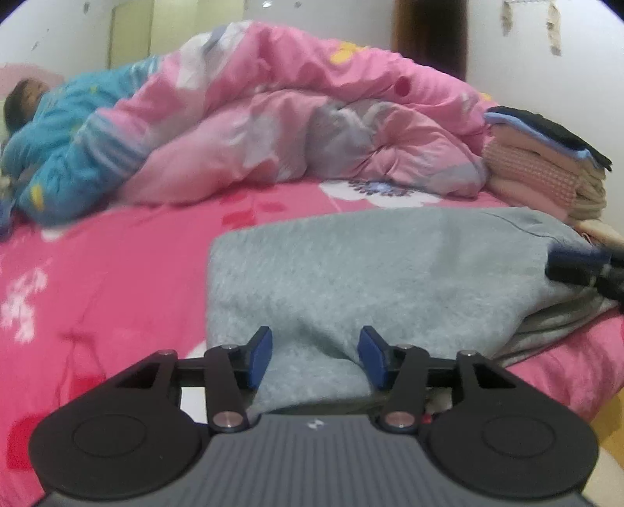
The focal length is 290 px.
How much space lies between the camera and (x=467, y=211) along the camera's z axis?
339mm

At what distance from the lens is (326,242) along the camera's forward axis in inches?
10.64

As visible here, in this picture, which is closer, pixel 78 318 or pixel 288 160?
pixel 78 318

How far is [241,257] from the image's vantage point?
0.796 feet

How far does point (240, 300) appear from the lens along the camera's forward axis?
18.8 centimetres

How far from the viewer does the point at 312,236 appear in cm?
27.5

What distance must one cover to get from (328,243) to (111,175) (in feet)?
1.338

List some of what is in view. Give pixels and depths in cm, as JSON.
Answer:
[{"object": "grey garment", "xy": [374, 268], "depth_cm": 23.3}, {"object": "bed", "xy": [116, 281], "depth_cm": 24.0}, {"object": "rumpled pink quilt", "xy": [312, 129], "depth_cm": 50.1}]

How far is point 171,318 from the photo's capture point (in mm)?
204

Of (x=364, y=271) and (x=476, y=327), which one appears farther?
(x=364, y=271)

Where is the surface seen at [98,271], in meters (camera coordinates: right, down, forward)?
(-0.233, 0.006, 0.252)

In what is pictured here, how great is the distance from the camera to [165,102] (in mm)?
391

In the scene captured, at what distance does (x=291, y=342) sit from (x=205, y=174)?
0.376 metres

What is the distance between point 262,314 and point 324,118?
443mm

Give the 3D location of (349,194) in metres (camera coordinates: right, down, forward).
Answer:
(0.064, -0.130, 0.513)

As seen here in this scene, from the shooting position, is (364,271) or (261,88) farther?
(261,88)

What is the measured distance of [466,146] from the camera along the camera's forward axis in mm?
665

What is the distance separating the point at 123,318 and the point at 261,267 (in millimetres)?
123
